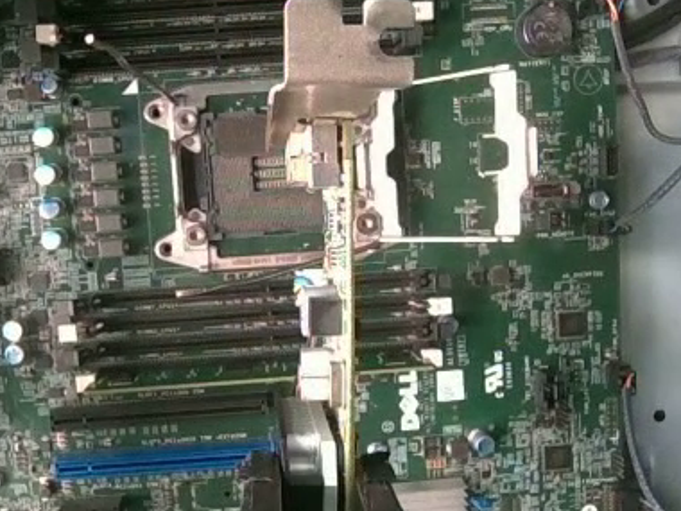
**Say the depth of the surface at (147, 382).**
287 mm

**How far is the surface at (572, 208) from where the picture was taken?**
305 mm

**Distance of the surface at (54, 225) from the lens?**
281 mm

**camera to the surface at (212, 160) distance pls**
284 mm

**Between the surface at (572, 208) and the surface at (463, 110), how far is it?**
62 mm

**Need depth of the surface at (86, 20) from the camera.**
275 mm

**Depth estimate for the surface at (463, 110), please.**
297 mm

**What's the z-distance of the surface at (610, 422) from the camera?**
315 mm

